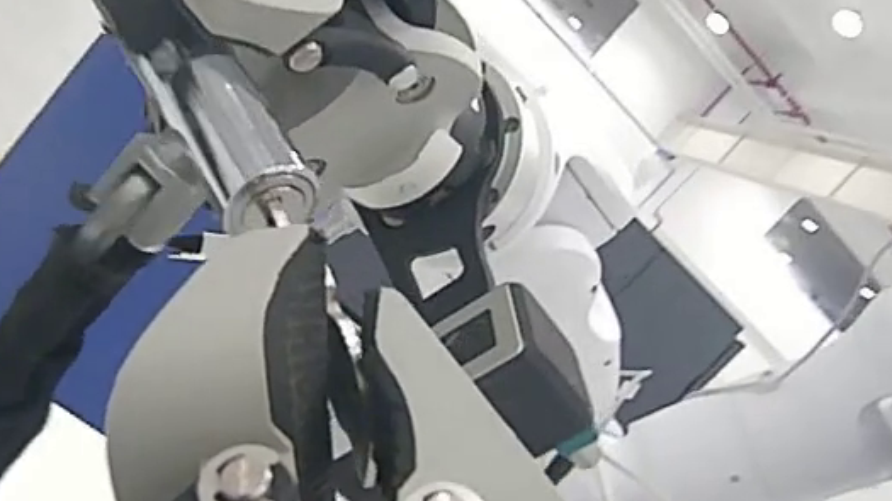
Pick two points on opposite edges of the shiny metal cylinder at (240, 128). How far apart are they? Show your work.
Actual size ≈ 1.5 cm
Endpoints: (194, 156), (269, 112)
Size in pixels = √((269 - 194)² + (156 - 112)²) = 87 px
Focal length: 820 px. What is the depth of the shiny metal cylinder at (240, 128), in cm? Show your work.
Depth = focal length × actual size / size in pixels = 820 × 1.5 / 87 = 14.1 cm
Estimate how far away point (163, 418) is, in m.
0.10
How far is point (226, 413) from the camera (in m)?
0.10
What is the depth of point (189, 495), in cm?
8.7
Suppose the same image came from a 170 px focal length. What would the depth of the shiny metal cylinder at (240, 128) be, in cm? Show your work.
Depth = focal length × actual size / size in pixels = 170 × 1.5 / 87 = 2.9 cm
